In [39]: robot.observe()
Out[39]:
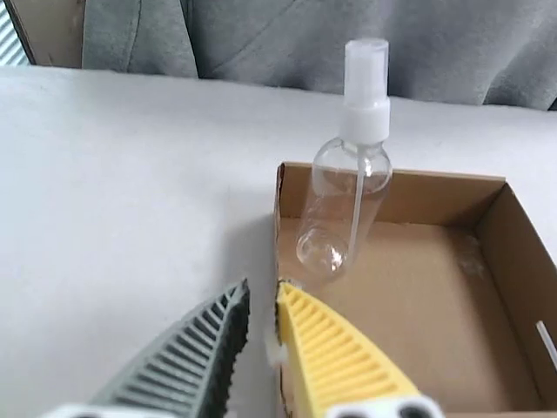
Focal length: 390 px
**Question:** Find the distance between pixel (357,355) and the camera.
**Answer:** roughly 95 millimeters

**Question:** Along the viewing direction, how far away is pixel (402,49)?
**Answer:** roughly 411 millimeters

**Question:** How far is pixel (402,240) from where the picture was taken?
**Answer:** roughly 302 millimeters

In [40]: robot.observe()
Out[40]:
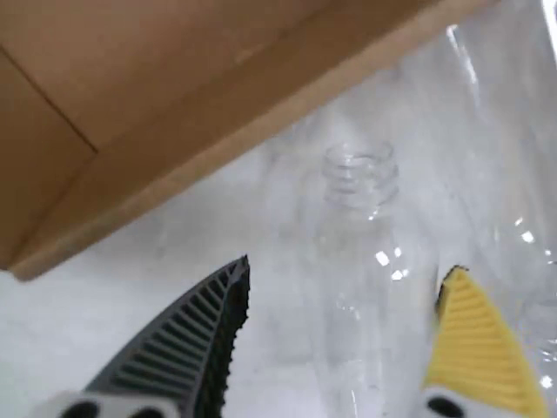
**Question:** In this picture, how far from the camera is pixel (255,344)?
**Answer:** roughly 168 millimeters

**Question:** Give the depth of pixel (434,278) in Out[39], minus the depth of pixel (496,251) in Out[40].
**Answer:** 137 millimeters

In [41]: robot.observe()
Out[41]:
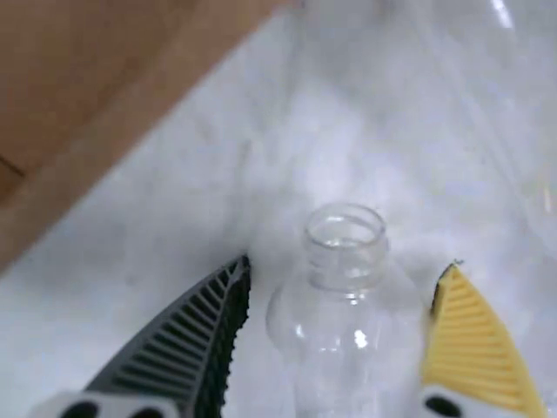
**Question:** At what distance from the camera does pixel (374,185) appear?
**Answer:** roughly 108 millimeters

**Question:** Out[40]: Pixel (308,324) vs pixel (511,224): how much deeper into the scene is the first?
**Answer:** roughly 23 millimeters

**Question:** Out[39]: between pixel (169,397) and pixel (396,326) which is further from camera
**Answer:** pixel (396,326)

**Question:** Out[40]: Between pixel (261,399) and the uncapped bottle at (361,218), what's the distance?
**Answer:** roughly 106 millimeters

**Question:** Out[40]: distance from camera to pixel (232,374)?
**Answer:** roughly 177 millimeters

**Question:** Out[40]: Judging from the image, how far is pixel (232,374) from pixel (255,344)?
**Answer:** roughly 21 millimeters

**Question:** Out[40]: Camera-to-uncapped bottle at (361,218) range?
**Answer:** roughly 138 millimeters

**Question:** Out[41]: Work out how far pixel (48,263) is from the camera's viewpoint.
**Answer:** roughly 116 millimeters

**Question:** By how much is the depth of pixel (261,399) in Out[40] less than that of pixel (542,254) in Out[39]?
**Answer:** 56 millimeters

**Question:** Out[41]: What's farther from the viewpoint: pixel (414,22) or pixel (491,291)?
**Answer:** pixel (491,291)

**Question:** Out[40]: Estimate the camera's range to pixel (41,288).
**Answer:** roughly 150 millimeters

